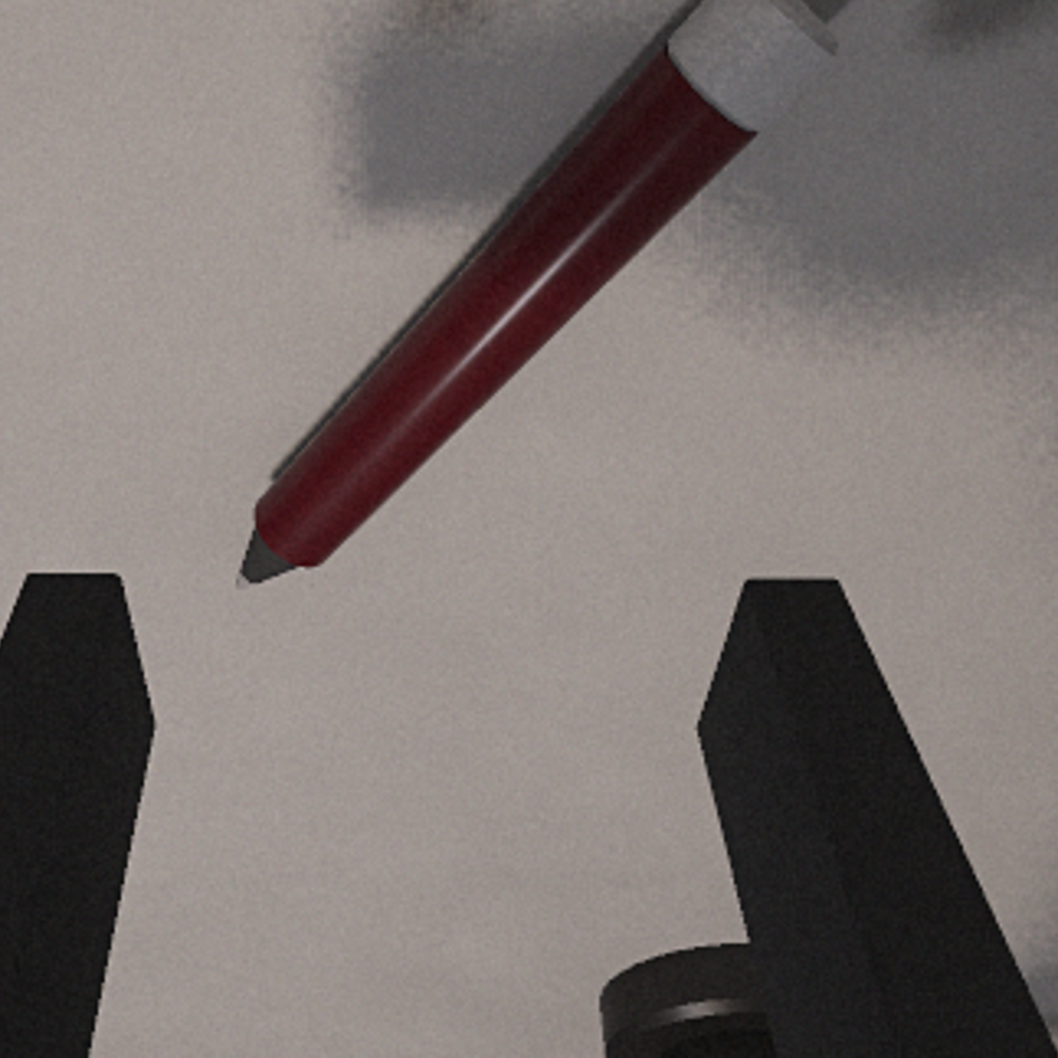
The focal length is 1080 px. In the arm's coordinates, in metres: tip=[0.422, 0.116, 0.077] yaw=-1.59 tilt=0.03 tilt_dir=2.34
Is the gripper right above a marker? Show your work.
Marker: at (548, 260)
Going straight down, the gripper lands at: (431, 172)
Error right in the image ≈ 0.018 m
Error up in the image ≈ -0.005 m
Image right, in the arm's axes = (cos(yaw), sin(yaw)) = (cos(-1.59), sin(-1.59)) = (-0.019, -1.000)
Image up, in the arm's axes = (-sin(yaw), cos(yaw)) = (1.000, -0.019)
Move = error right × image right + error up × image up = 0.018 × (-0.019, -1.000) + (-0.005) × (1.000, -0.019) = (-0.005, -0.018) m
Goal = tip + move = (0.422, 0.116) + (-0.005, -0.018) = (0.417, 0.098) m
Distance to move = √((-0.005)² + (-0.018)²) = 0.019 m
Lined up (within 0.02 m)? 0.019 < 0.02, so yes
